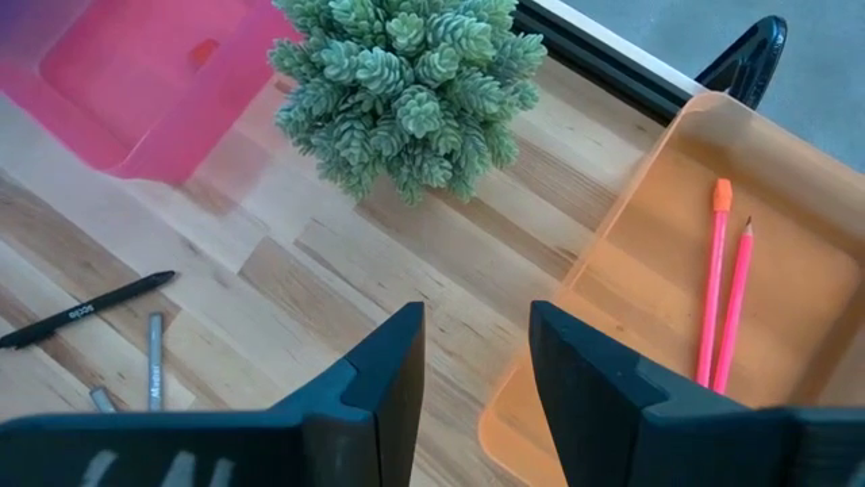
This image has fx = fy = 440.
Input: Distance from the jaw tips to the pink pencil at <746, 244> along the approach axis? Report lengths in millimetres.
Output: 194 mm.
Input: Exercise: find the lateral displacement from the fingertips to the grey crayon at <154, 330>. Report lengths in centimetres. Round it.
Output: 23 cm left.
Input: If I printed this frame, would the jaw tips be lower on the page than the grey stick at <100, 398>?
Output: No.
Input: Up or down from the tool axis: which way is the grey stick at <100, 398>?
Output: Down.
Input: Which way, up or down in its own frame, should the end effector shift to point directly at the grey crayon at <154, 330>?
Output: Down.
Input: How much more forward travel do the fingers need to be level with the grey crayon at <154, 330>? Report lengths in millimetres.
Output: 187 mm.
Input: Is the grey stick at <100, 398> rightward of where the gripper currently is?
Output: No.
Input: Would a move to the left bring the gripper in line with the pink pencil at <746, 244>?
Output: No.
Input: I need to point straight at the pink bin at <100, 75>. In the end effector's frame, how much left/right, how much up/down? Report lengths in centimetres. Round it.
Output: 29 cm left; 6 cm up.
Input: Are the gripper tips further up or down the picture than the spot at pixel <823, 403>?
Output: Up.
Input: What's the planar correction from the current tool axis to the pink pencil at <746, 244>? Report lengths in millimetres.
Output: 206 mm right; 53 mm down.
